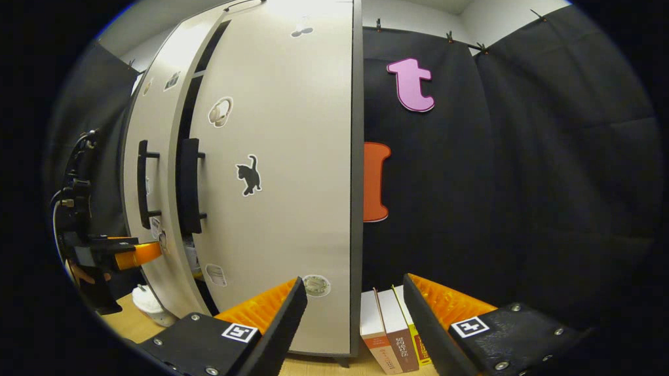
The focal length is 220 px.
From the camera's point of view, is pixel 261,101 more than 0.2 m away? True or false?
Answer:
true
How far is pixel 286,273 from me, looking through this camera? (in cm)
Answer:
26.4 cm
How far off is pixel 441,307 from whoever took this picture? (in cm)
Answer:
8.9 cm
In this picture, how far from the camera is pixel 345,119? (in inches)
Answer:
9.7 in
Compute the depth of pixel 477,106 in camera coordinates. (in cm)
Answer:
63.7 cm
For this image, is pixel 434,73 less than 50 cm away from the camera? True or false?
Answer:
false
